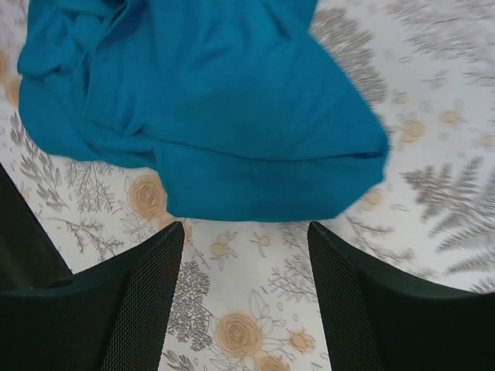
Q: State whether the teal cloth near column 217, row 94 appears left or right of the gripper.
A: left
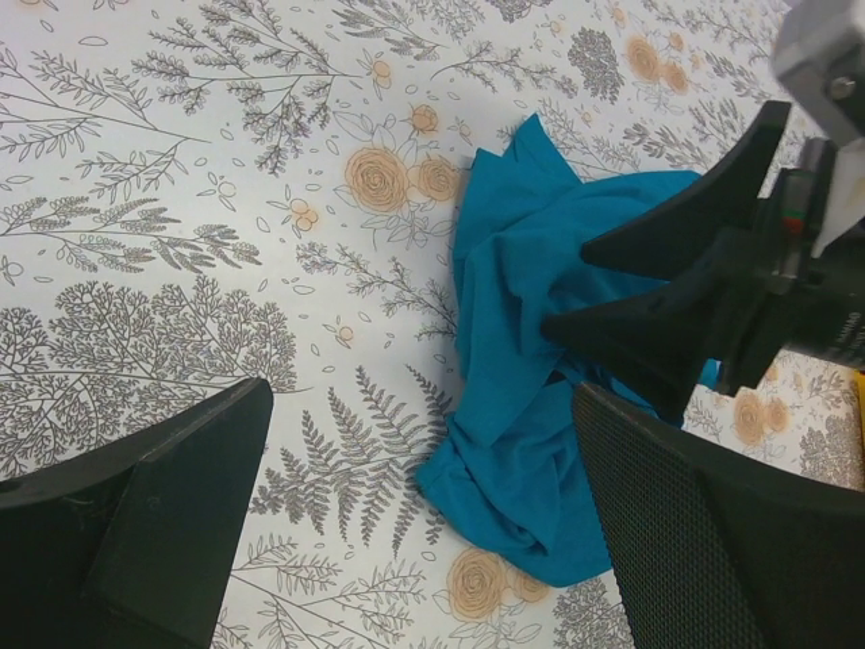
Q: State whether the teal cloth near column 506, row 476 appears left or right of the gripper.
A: right
